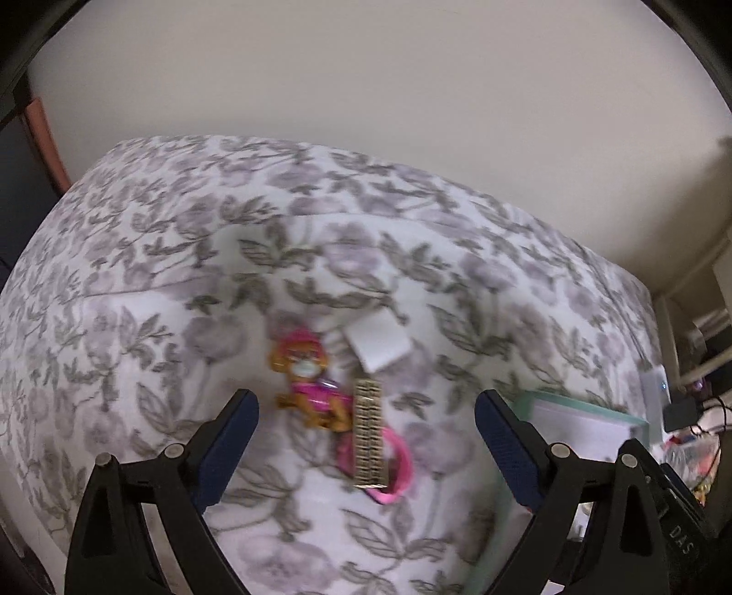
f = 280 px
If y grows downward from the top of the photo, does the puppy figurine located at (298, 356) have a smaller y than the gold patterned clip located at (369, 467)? yes
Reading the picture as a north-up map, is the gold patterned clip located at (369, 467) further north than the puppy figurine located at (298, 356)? no
